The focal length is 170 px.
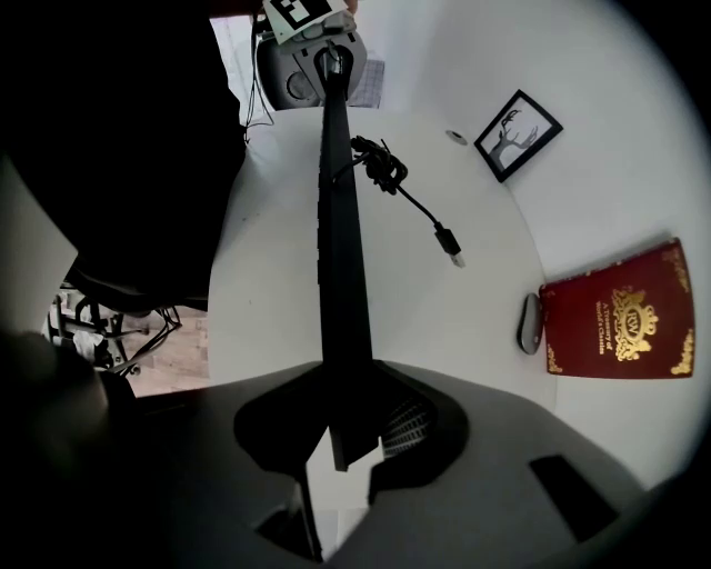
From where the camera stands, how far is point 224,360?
0.164 meters

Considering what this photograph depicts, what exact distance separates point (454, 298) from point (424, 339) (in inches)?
2.81

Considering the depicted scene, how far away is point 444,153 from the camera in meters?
0.295

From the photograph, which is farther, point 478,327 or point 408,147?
point 408,147

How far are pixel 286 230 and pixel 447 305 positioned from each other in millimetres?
238

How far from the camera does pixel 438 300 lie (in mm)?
206

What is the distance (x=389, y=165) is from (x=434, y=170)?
0.760ft

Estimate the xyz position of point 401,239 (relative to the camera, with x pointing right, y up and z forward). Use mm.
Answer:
(62, 58, 225)

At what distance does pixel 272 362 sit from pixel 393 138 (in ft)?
1.485

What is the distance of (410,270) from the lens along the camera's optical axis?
21.4cm

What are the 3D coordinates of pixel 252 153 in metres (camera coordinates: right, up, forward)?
(-0.202, 0.248, 0.249)

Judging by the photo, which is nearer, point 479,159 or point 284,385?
point 284,385

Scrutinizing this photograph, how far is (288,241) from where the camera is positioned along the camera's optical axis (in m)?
0.209

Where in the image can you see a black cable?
(380, 168)

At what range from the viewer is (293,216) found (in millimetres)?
220

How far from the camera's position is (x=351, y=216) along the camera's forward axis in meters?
0.106

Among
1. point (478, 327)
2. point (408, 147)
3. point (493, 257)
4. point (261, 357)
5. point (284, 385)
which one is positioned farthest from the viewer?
point (408, 147)

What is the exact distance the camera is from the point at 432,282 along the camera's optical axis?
0.695ft
